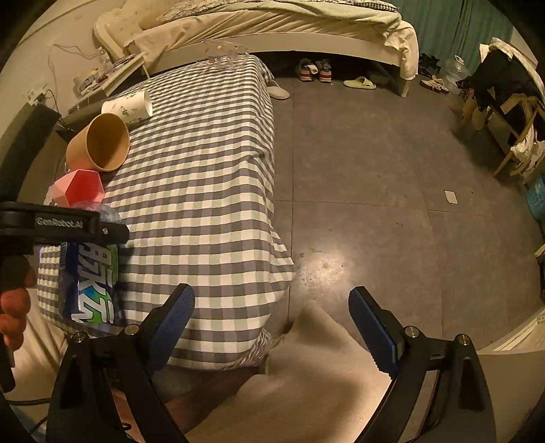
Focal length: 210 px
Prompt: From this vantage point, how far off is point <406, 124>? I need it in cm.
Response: 96.7

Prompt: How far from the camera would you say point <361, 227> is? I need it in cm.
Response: 72.9

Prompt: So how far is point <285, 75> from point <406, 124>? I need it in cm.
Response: 89.0

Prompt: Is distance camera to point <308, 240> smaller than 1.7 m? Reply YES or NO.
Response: YES

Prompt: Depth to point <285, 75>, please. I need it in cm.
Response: 121.6

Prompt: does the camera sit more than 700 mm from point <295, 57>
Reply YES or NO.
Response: YES

